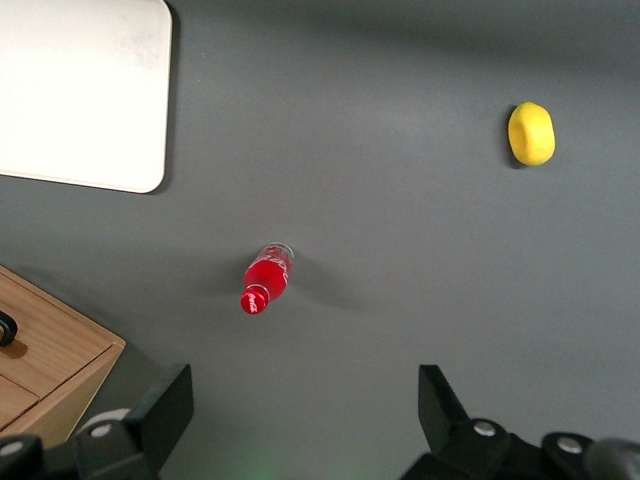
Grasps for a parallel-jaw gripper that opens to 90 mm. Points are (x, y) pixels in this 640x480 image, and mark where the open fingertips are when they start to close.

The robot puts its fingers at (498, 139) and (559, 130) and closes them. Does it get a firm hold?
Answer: Yes

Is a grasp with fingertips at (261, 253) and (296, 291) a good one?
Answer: No

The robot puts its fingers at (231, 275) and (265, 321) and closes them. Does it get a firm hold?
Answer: Yes

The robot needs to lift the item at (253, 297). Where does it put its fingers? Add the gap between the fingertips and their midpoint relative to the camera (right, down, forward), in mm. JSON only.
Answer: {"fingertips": [[238, 283], [278, 303]], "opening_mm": 50, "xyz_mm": [-74, 60, 434]}

